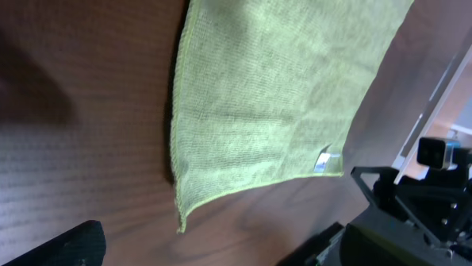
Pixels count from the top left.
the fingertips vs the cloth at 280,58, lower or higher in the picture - Lower.
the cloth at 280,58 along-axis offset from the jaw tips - 4.8in.
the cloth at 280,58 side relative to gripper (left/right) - Right.
